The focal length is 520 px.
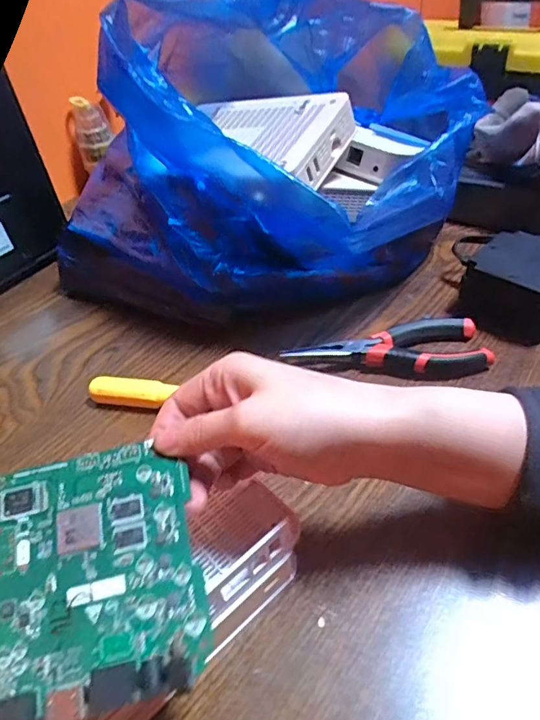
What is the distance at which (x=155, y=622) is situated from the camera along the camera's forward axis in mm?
222

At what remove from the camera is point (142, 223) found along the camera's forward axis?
459 millimetres

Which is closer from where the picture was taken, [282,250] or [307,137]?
[282,250]

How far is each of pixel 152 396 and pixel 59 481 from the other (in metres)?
0.138

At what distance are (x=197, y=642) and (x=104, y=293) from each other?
1.174 feet

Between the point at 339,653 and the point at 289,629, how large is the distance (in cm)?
2.8

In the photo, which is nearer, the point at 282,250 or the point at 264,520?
the point at 264,520

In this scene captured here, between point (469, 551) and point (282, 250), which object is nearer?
point (469, 551)

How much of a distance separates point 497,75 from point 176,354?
1.668ft

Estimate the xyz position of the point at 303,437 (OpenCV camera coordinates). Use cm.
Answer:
(1.5, 3.4, 22.8)

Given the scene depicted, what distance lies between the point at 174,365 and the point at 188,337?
0.054 metres

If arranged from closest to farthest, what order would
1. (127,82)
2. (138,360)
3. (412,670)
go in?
(412,670) → (127,82) → (138,360)

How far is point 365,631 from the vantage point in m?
0.271

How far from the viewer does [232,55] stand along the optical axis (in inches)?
20.19

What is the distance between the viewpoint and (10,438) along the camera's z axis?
39.0cm

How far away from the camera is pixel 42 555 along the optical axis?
0.776ft

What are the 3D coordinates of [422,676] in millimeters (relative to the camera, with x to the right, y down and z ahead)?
(75, 157, 255)

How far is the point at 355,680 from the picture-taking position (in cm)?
25.6

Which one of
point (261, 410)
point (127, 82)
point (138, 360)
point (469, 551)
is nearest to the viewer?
point (261, 410)

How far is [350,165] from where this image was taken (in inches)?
18.36

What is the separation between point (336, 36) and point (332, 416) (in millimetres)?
396

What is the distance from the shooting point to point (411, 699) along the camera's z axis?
0.816 feet

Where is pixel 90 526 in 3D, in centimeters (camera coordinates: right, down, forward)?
(-8.3, 7.7, 24.1)
